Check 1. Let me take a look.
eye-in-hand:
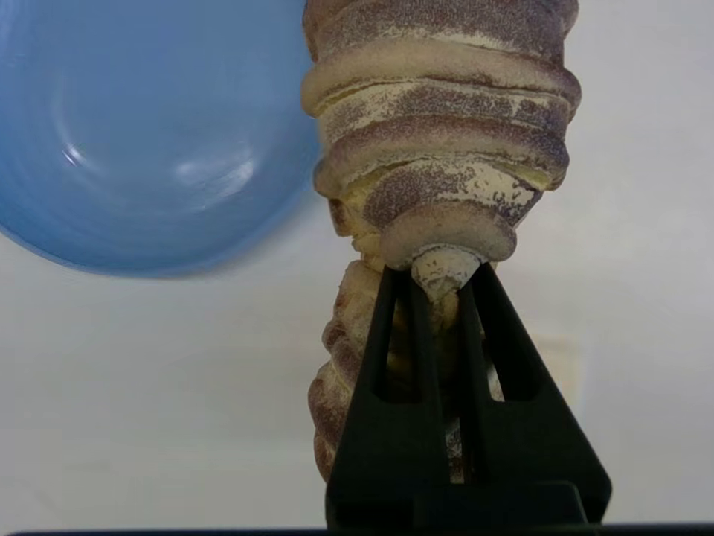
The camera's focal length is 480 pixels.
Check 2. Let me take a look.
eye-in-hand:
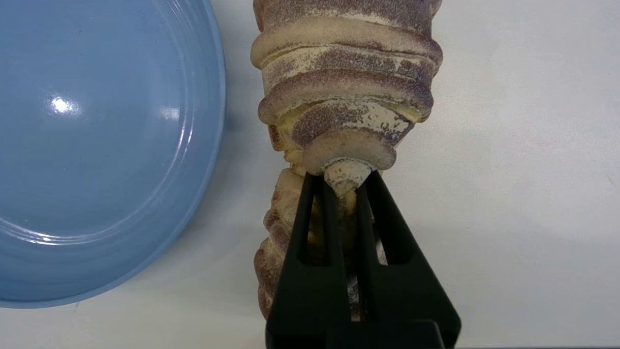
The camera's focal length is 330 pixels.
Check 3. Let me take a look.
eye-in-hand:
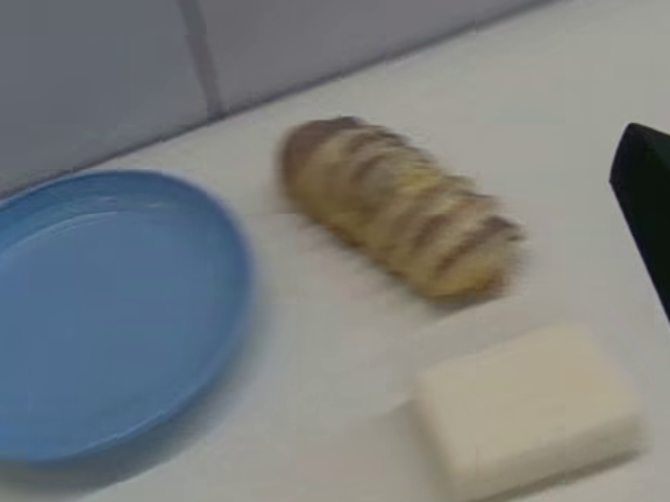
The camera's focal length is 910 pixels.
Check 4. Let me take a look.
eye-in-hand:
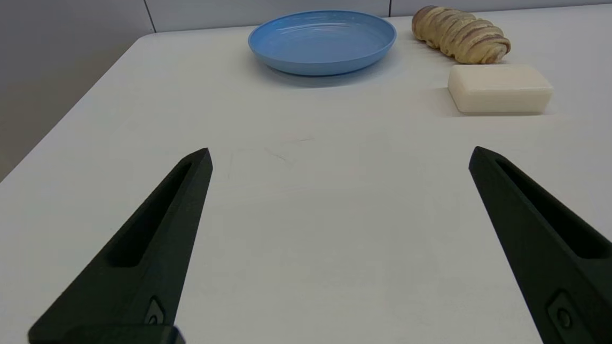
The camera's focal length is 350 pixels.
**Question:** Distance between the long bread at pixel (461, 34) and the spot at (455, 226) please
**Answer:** Approx. 28.9 centimeters

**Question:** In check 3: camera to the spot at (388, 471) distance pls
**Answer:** Approx. 42.0 centimeters

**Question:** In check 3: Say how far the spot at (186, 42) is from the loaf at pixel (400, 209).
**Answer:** Approx. 19.6 centimeters

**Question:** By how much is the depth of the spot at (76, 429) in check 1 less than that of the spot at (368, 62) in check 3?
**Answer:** 37.0 centimeters

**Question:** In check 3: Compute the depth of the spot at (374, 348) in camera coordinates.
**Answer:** Approx. 46.9 centimeters

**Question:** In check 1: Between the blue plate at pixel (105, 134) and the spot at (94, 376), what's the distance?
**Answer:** Approx. 12.8 centimeters

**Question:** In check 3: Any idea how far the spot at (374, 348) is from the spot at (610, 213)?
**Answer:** Approx. 15.5 centimeters

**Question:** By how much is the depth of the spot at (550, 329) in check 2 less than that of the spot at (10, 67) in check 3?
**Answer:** 36.5 centimeters

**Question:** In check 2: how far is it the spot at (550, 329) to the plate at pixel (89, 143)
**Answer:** Approx. 26.3 centimeters

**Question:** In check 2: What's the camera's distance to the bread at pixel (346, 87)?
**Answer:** Approx. 9.2 centimeters

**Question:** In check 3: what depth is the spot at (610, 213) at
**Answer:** Approx. 51.4 centimeters

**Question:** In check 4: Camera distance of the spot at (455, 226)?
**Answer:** Approx. 24.0 centimeters

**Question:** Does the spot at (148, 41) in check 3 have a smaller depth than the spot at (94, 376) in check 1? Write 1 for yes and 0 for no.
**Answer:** 0

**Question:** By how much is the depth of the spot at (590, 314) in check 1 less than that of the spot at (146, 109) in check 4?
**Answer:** 16.2 centimeters

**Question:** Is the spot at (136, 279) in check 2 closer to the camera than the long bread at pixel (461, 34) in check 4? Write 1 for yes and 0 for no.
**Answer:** 1

